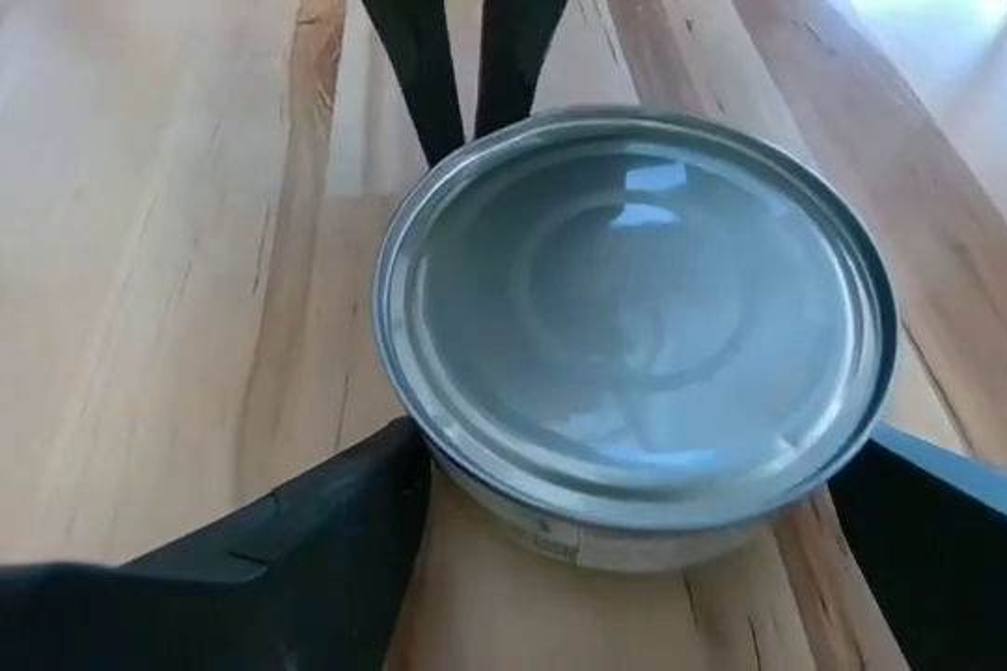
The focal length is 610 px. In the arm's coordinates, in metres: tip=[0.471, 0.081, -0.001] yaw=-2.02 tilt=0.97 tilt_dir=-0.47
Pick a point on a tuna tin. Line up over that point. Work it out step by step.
Tuna tin: pixel (636, 327)
Going straight down, the gripper lands at: (638, 437)
Error right in the picture ≈ -0.003 m
Error up in the picture ≈ 0.004 m
Picture right, in the arm's axes = (cos(yaw), sin(yaw)) = (cos(-2.02), sin(-2.02)) = (-0.434, -0.901)
Picture up, in the arm's axes = (-sin(yaw), cos(yaw)) = (0.901, -0.434)
Move = error right × picture right + error up × picture up = -0.003 × (-0.434, -0.901) + 0.004 × (0.901, -0.434) = (0.005, 0.001) m
New position = tip + move = (0.471, 0.081) + (0.005, 0.001) = (0.476, 0.082) m
Length of the move = √(0.005² + 0.001²) = 0.005 m
Lined up already (within 0.02 m)? 0.005 < 0.02, so yes
